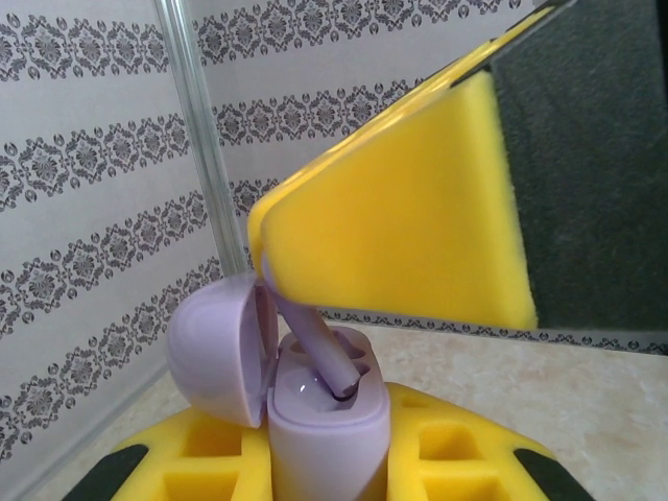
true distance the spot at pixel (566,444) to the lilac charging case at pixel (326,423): 483 mm
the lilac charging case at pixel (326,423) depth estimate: 59 mm
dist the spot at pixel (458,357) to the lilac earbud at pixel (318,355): 560 mm
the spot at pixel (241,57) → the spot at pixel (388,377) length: 542 mm
